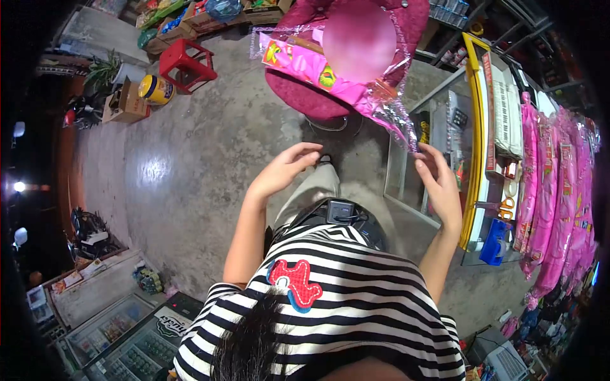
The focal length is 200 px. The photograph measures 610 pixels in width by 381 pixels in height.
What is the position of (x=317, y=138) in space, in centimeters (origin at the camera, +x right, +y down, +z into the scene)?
(7.1, -40.4, 132.7)

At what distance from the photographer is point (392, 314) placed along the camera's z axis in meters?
0.163

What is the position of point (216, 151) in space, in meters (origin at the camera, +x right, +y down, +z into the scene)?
(-0.759, -0.375, 1.484)

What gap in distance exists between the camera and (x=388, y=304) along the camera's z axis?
174 mm

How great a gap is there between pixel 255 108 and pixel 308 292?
147.5 centimetres

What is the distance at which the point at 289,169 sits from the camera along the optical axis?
0.330 meters

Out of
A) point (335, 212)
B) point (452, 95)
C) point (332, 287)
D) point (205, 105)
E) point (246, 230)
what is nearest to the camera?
point (332, 287)

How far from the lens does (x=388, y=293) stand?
18.6 centimetres

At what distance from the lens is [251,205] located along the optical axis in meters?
0.328

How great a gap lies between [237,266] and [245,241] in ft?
0.167

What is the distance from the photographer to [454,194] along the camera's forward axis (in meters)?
0.263

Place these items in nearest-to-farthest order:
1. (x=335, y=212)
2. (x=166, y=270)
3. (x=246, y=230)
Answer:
(x=246, y=230) < (x=335, y=212) < (x=166, y=270)

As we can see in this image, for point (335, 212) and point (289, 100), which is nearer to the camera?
point (335, 212)

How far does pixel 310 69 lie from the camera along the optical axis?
1.473ft

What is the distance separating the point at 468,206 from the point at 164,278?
298.4cm

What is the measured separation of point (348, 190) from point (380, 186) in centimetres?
23.2

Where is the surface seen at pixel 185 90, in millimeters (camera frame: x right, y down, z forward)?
(-1156, -1005, 1397)

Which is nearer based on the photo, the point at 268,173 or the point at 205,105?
the point at 268,173

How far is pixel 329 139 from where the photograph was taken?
1.288 m

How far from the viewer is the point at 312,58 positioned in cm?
43.3

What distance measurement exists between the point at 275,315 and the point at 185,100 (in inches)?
78.77

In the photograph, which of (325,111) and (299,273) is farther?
(325,111)

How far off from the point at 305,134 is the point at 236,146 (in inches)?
22.03
